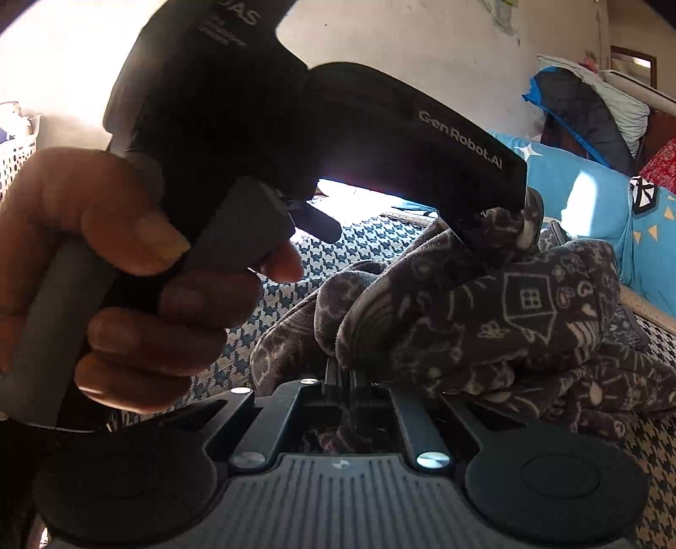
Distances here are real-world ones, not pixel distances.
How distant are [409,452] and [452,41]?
1.316 m

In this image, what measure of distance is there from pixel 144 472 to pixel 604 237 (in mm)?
527

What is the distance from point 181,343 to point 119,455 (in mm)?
40

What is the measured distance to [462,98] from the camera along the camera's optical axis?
0.996 meters

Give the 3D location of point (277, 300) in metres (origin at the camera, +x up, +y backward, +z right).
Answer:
(-0.007, -0.339, -0.068)

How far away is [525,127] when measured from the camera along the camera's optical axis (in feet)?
3.987

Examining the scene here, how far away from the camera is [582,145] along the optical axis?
35.59 inches

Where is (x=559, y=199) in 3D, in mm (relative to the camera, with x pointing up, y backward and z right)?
(142, -374, 331)

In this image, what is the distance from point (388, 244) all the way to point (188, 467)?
41.9 cm

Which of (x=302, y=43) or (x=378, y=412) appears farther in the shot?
(x=302, y=43)

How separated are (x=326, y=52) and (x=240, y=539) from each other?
1.007 meters

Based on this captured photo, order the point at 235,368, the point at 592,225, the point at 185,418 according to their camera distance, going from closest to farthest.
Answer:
the point at 185,418
the point at 235,368
the point at 592,225

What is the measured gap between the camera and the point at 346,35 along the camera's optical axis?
70.7 cm

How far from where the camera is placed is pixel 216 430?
6.5cm

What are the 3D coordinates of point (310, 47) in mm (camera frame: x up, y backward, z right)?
(699, -692, -83)

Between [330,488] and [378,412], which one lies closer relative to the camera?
[330,488]

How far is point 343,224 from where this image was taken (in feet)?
1.624

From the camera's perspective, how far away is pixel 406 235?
0.466 metres

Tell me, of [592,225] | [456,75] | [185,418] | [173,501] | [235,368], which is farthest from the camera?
[456,75]

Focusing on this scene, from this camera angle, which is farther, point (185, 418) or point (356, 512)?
point (185, 418)

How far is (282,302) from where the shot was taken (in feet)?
1.109

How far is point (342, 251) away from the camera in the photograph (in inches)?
16.84

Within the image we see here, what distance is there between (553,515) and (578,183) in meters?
0.493
